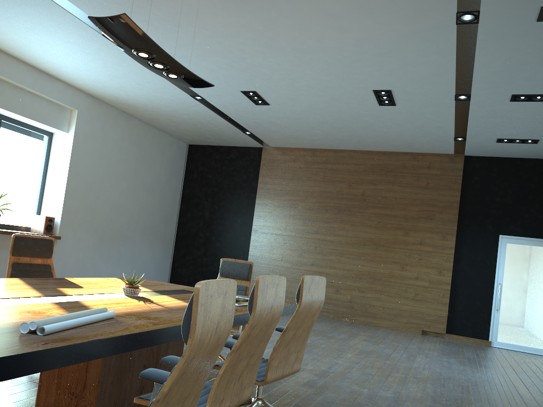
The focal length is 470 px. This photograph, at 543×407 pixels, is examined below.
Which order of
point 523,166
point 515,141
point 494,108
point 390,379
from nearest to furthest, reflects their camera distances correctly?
point 390,379 → point 494,108 → point 515,141 → point 523,166

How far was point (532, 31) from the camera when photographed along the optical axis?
4.58m

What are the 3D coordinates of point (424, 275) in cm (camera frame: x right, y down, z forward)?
(310, 103, 951)

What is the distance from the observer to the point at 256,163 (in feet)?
36.8

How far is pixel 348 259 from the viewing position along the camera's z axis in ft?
33.1

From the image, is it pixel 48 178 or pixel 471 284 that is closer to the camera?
pixel 48 178

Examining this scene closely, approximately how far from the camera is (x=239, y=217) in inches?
442

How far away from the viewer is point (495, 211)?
9256 millimetres

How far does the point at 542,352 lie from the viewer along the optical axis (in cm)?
873

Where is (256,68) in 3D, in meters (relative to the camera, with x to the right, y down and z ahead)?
(-0.21, -2.14, 6.41)

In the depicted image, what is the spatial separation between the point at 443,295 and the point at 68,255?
7227 mm

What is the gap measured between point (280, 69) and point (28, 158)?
15.9 feet

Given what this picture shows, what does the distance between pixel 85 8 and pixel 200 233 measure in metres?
6.81

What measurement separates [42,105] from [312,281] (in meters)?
6.77

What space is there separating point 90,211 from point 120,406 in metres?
6.58

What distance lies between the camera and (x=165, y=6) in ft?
16.5

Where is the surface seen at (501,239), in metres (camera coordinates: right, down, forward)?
(4.50, 0.27, 9.17)

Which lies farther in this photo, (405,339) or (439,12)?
(405,339)

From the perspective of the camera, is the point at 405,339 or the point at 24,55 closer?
the point at 24,55

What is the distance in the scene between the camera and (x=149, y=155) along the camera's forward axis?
10543 millimetres

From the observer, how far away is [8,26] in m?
6.10

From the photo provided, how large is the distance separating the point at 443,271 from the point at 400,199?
1691 mm

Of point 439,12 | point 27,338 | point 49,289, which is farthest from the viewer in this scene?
point 439,12
